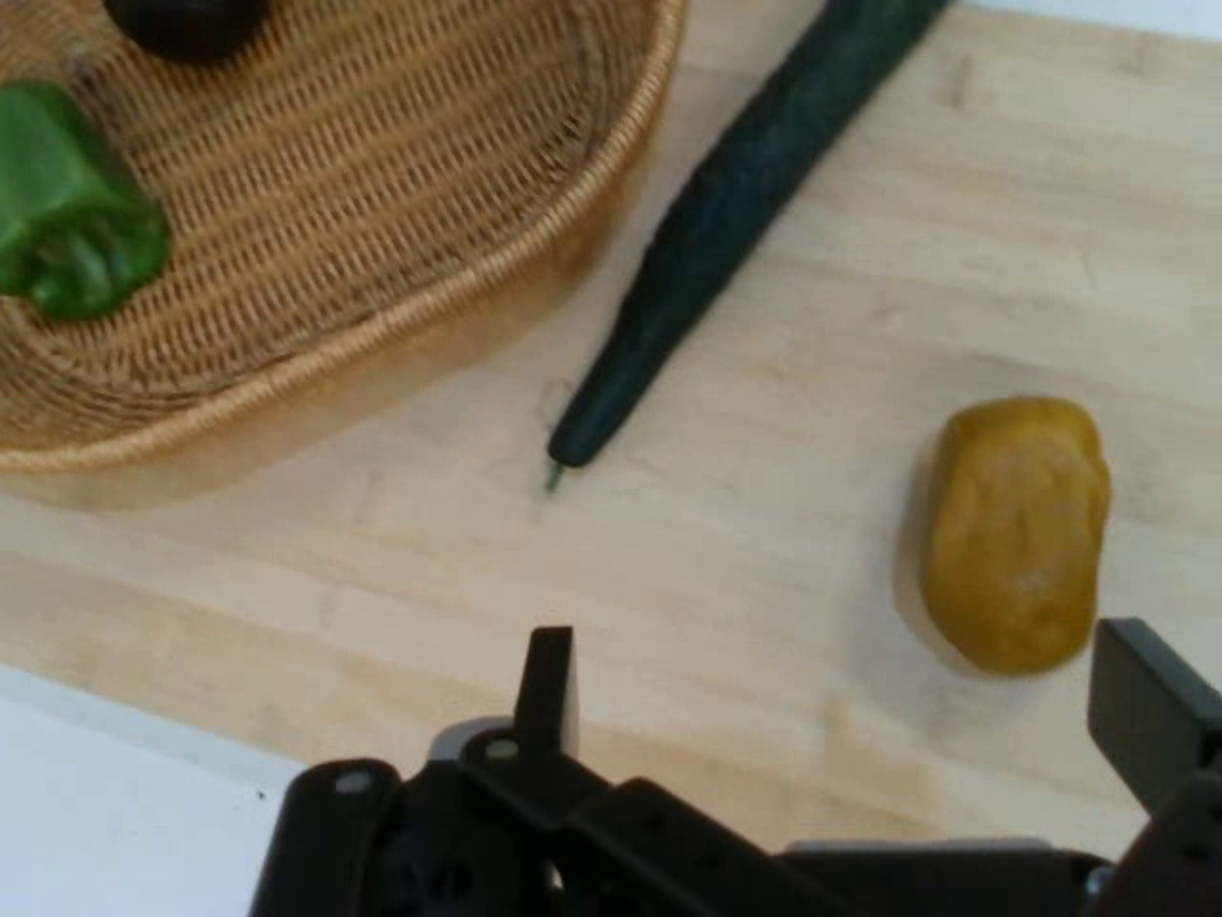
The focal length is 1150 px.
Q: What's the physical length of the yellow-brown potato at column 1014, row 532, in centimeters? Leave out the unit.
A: 9.1
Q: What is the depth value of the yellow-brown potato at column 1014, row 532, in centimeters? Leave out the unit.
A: 36.6
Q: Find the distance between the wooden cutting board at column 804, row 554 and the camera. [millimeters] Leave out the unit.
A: 425
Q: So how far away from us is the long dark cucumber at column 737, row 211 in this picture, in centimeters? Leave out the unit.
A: 42.5
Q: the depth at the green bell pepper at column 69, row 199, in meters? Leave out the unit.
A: 0.428
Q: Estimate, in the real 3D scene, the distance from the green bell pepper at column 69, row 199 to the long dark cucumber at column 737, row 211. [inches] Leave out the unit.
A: 9.7
